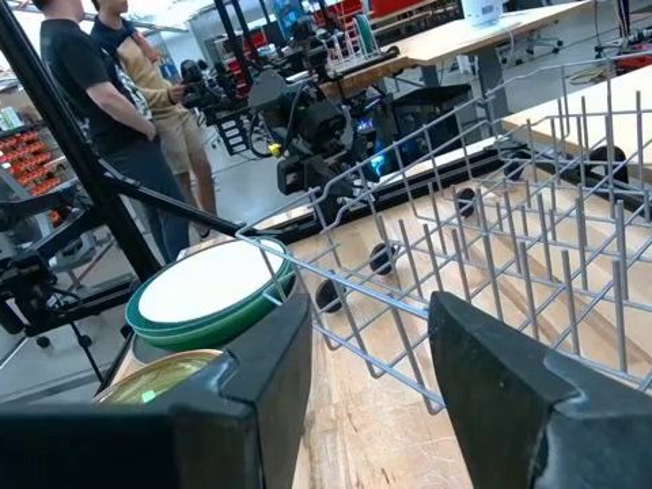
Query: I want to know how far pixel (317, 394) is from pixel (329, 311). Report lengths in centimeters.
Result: The straight-line distance between pixel (317, 394) and pixel (329, 311) is 14 centimetres.
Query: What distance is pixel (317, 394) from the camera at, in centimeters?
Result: Pixel (317, 394) sits 45 centimetres from the camera.
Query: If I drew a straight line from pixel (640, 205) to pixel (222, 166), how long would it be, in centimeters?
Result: The vector from pixel (640, 205) to pixel (222, 166) has a length of 397 centimetres.
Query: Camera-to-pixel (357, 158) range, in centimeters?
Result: Looking through the camera, pixel (357, 158) is about 69 centimetres away.
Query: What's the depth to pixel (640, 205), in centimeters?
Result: From the lens, pixel (640, 205) is about 53 centimetres away.
